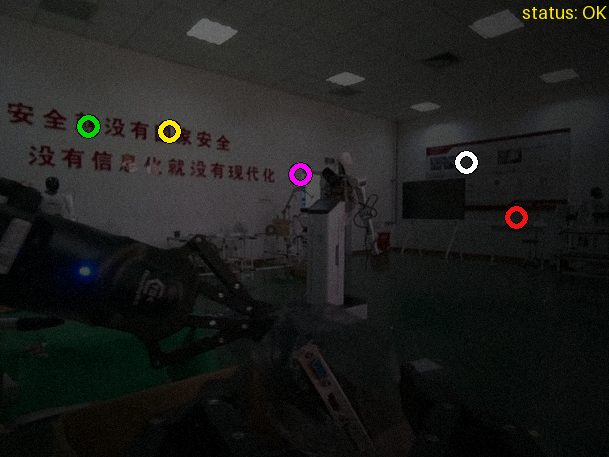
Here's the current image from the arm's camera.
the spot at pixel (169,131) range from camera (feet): 19
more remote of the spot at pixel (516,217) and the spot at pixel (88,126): spot at pixel (516,217)
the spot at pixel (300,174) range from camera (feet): 23
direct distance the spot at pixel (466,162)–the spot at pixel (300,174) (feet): 11
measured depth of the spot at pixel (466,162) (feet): 24
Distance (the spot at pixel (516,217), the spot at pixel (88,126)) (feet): 24
